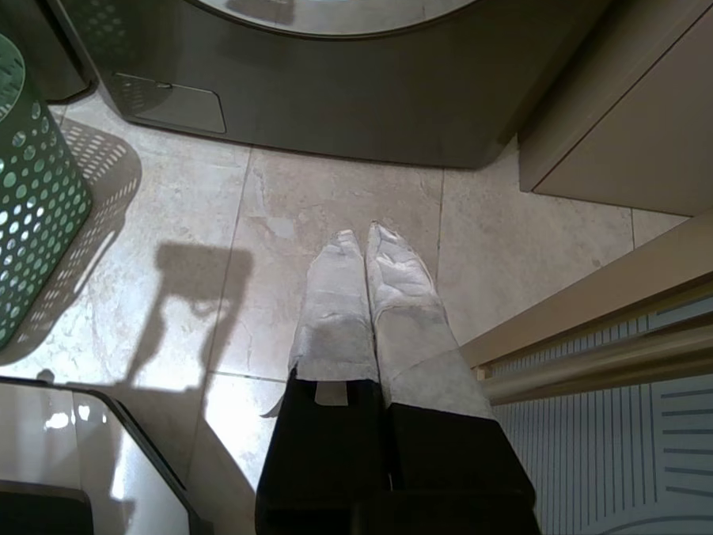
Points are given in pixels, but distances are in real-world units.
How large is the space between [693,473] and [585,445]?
0.114 metres

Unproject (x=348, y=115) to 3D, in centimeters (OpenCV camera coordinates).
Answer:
(-1.3, -21.8, 73.3)

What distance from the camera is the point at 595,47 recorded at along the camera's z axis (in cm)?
65.5

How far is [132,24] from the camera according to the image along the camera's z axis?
61.0 cm

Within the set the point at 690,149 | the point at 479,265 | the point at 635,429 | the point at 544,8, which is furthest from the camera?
the point at 479,265

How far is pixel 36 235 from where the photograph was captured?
2.138 feet

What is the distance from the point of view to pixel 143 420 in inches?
28.09

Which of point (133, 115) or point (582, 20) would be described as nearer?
point (582, 20)

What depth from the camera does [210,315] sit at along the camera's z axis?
768 millimetres

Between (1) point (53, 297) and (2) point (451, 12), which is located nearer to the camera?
(2) point (451, 12)

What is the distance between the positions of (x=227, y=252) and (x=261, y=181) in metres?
0.134

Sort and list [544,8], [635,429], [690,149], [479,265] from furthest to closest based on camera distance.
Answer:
[479,265] > [690,149] > [544,8] > [635,429]

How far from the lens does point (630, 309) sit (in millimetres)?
372

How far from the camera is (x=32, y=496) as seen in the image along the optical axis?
0.455 meters

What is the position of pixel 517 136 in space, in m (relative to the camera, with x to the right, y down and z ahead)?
(0.277, -0.226, 0.902)

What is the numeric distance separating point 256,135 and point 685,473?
0.694 meters

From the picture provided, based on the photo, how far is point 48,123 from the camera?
0.580m

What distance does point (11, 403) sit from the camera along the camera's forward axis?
1.562ft

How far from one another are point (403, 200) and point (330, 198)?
121 mm

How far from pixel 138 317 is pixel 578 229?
0.717 meters

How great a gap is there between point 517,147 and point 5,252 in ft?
2.605

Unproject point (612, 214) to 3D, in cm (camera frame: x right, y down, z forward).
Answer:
(42.3, -8.9, 87.7)

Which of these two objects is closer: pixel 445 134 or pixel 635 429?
pixel 635 429
